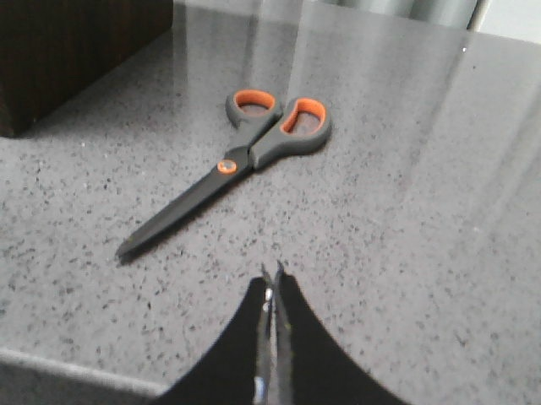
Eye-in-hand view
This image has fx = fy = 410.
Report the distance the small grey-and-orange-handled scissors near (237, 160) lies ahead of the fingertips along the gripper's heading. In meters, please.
around 0.122 m
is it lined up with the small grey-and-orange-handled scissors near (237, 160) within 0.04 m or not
yes
